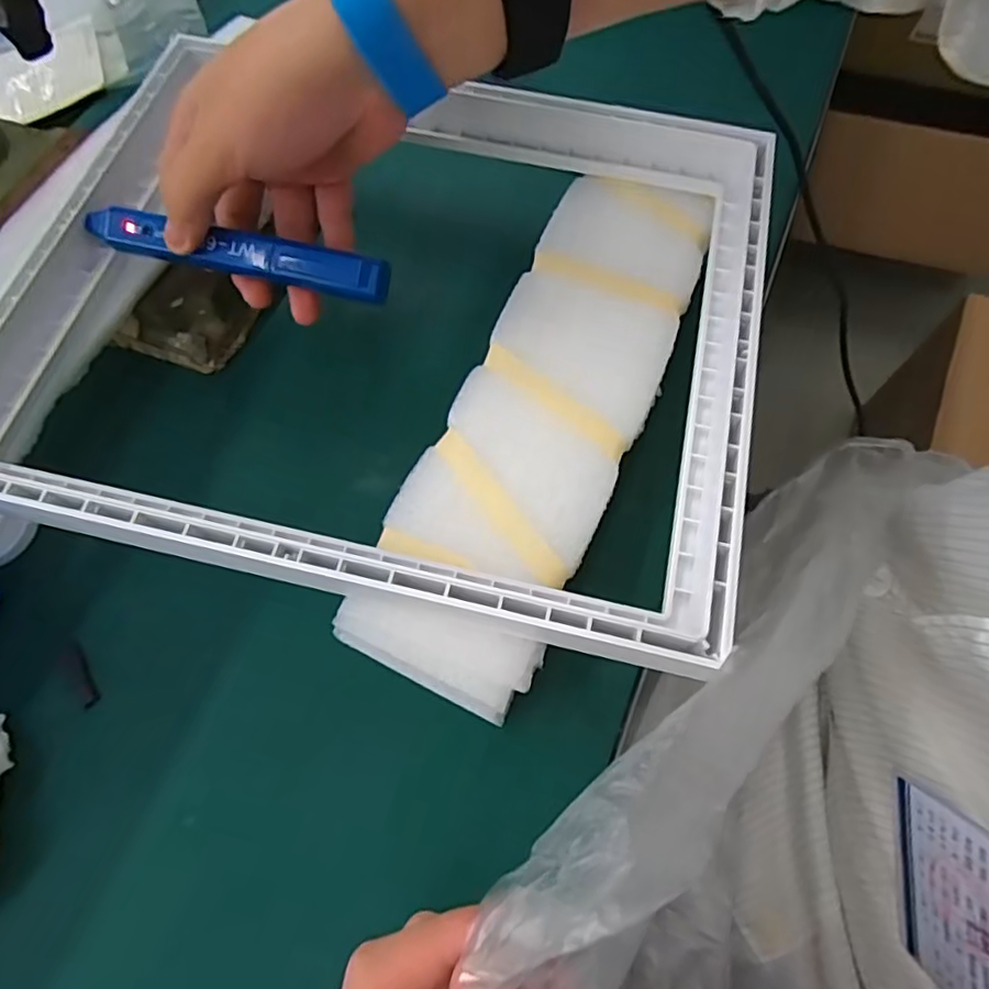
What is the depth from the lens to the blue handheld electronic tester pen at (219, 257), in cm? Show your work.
Edge pixels: (84, 221), (388, 284)
True size parallel to the image plane ≈ 14.4 cm
Size in the image = √((388 - 84)² + (284 - 221)²) = 310 px
Focal length ≈ 650 px
Distance from the camera = focal length · true size / size in the image = 650 · 14.4 / 310 = 30.2 cm
